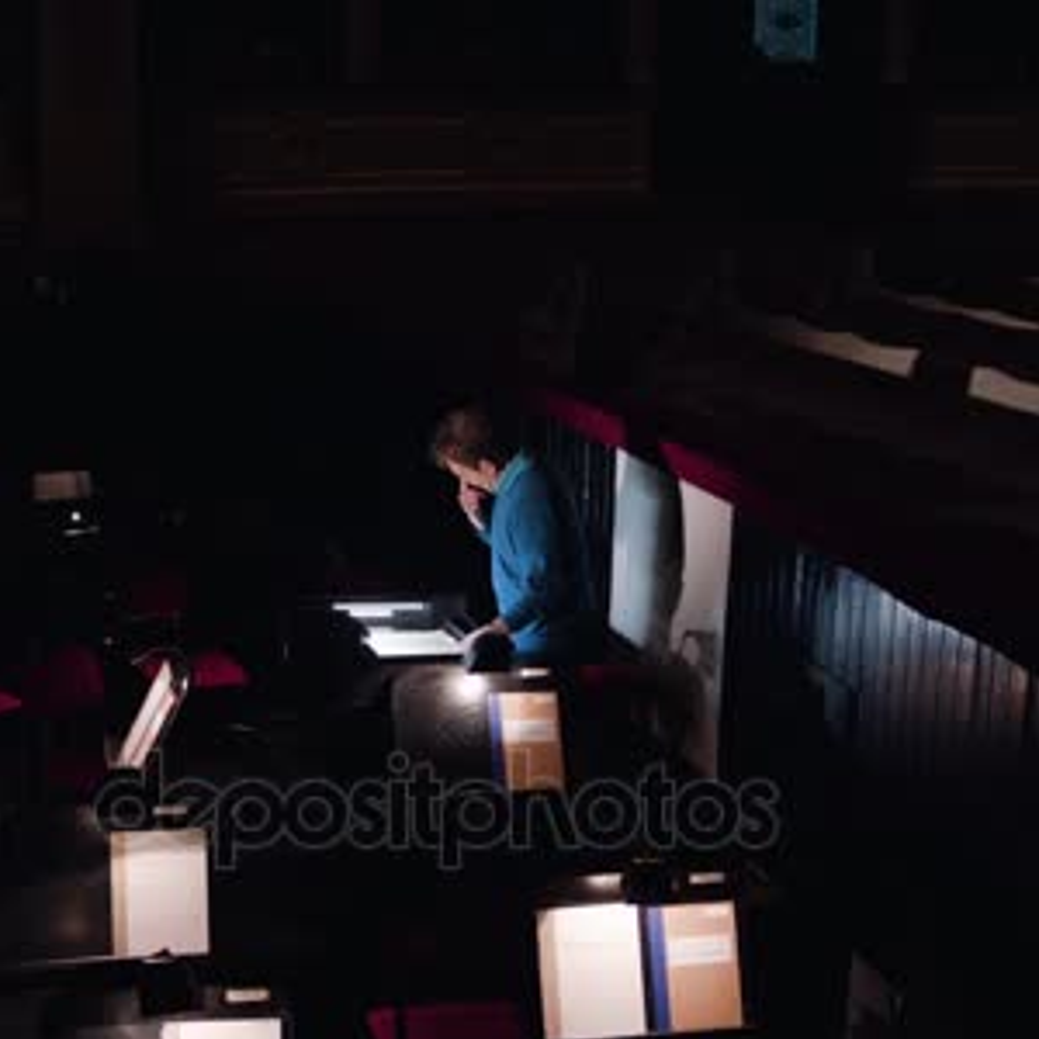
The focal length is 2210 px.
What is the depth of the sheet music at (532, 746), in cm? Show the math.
Edge pixels: (524, 690), (533, 791)
Real size ≈ 38.5 cm
Size in pixels = √((533 - 524)² + (791 - 690)²) = 101 px
Distance from the camera = focal length · real size / size in pixels = 2210 · 38.5 / 101 = 842.4 cm
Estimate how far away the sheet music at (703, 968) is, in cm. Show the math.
Edge pixels: (693, 902), (704, 1032)
Real size ≈ 38.6 cm
Size in pixels = √((704 - 693)² + (1032 - 902)²) = 130 px
Distance from the camera = focal length · real size / size in pixels = 2210 · 38.6 / 130 = 656.2 cm
